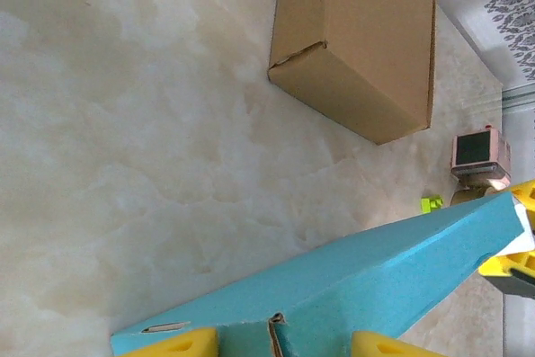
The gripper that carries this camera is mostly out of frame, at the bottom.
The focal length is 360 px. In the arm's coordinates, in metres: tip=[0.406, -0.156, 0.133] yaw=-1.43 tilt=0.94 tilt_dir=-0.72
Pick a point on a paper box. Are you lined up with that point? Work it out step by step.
Paper box: at (286, 321)
Where the gripper would land if lowered straight down: (284, 347)
Gap right in the picture ~ -0.008 m
Gap up in the picture ~ 0.009 m
Picture right, in the arm's axes = (cos(yaw), sin(yaw)) = (cos(-1.43), sin(-1.43)) = (0.140, -0.990)
Picture up, in the arm's axes = (-sin(yaw), cos(yaw)) = (0.990, 0.140)
Move = gap right * picture right + gap up * picture up = -0.008 * (0.140, -0.990) + 0.009 * (0.990, 0.140) = (0.008, 0.009) m
Goal = tip + move = (0.406, -0.156) + (0.008, 0.009) = (0.414, -0.147) m
Distance to move = sqrt(0.008**2 + 0.009**2) = 0.012 m
Lined up (within 0.02 m)? 0.012 < 0.02, so yes
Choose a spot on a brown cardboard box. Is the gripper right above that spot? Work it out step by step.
Brown cardboard box: at (354, 58)
Where the gripper would land if lowered straight down: (284, 347)
Gap right in the picture ~ 0.125 m
Gap up in the picture ~ 0.155 m
Picture right, in the arm's axes = (cos(yaw), sin(yaw)) = (cos(-1.43), sin(-1.43)) = (0.140, -0.990)
Picture up, in the arm's axes = (-sin(yaw), cos(yaw)) = (0.990, 0.140)
Move = gap right * picture right + gap up * picture up = 0.125 * (0.140, -0.990) + 0.155 * (0.990, 0.140) = (0.171, -0.102) m
Goal = tip + move = (0.406, -0.156) + (0.171, -0.102) = (0.577, -0.258) m
Distance to move = sqrt(0.171**2 + (-0.102)**2) = 0.199 m
Lined up (within 0.02 m)? 0.199 >= 0.02, so no
